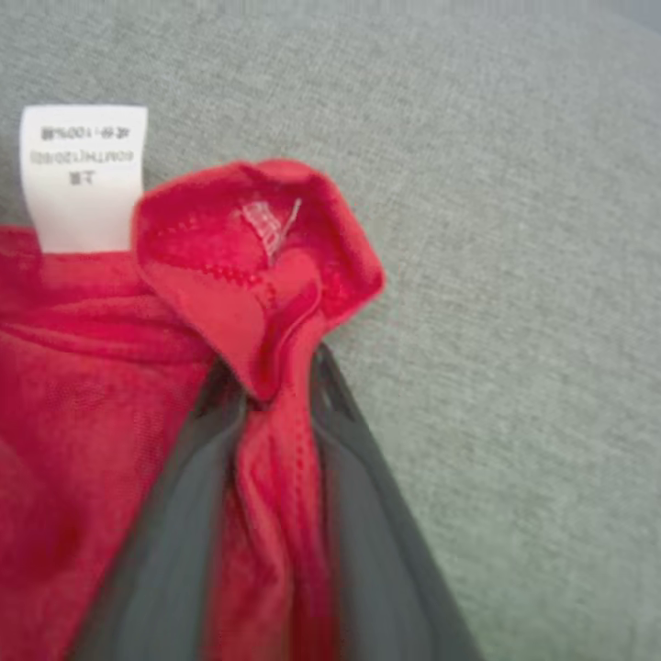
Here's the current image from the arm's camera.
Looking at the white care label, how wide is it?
Roughly 23 mm
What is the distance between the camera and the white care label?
Roughly 85 mm
